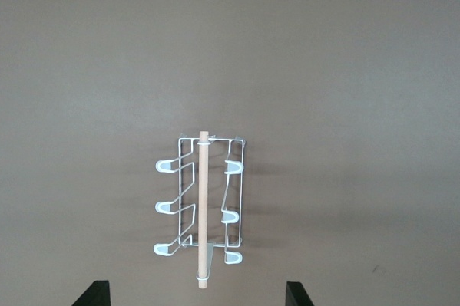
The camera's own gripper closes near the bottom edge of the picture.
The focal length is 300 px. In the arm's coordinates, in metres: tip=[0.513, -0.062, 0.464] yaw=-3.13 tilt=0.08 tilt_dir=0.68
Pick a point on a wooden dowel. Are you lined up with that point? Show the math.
Wooden dowel: at (204, 134)
Going straight down, the gripper lands at: (225, 186)
Error right in the image: about -0.023 m
Error up in the image: about 0.102 m
Image right, in the arm's axes = (cos(yaw), sin(yaw)) = (cos(-3.13), sin(-3.13)) = (-1.000, -0.012)
Image up, in the arm's axes = (-sin(yaw), cos(yaw)) = (0.012, -1.000)
Move = error right * image right + error up * image up = -0.023 * (-1.000, -0.012) + 0.102 * (0.012, -1.000) = (0.024, -0.102) m
Target = tip + move = (0.513, -0.062) + (0.024, -0.102) = (0.537, -0.164) m
Distance to move = sqrt(0.024^2 + (-0.102)^2) = 0.105 m
Lined up (within 0.02 m)? 0.105 >= 0.02, so no
